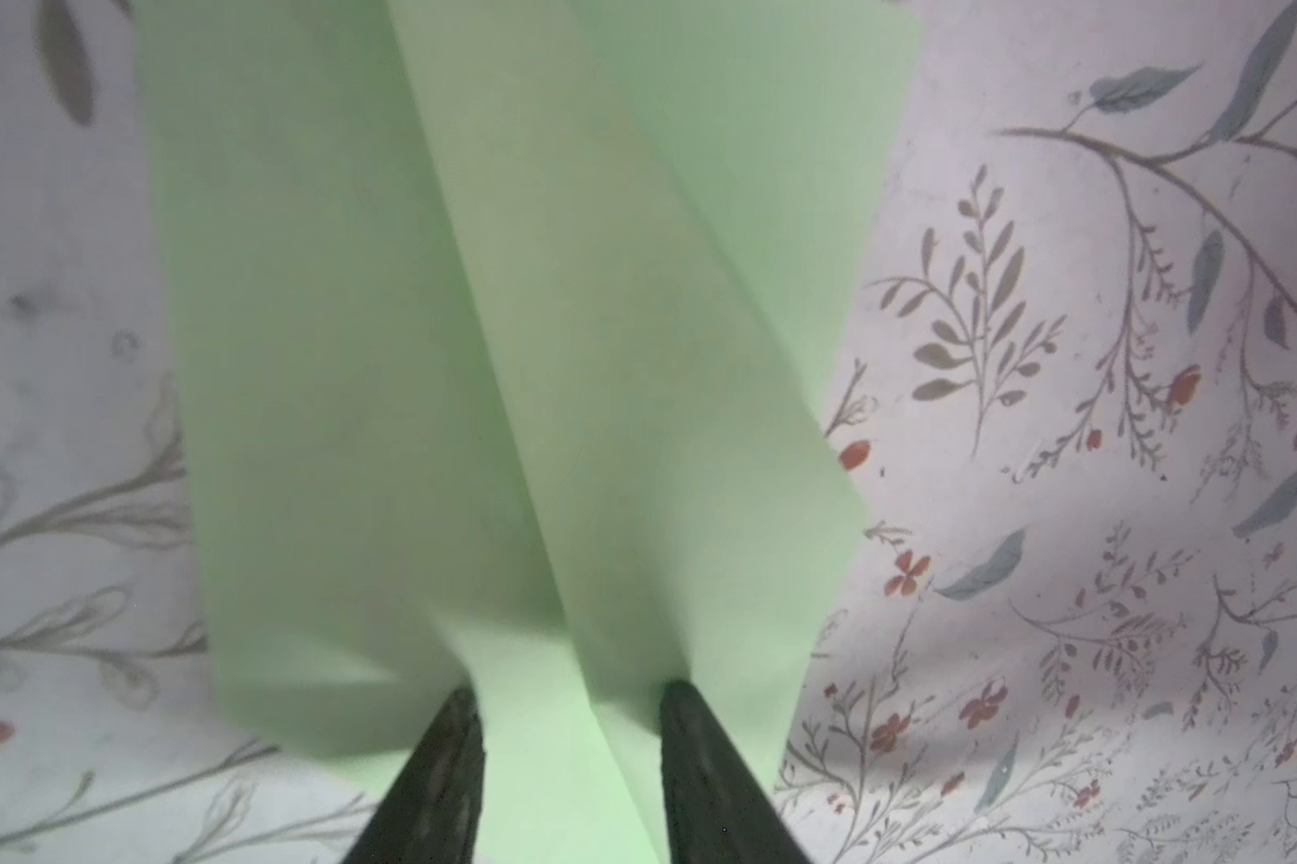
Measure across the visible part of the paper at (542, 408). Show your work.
Actual span ≈ 10.0 cm
Opposite edges: (180, 368), (822, 440)
Span in the image = sqrt((822 - 180)^2 + (440 - 368)^2) = 646 px
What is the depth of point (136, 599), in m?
0.07
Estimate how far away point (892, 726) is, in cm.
14.3
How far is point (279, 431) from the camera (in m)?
0.07
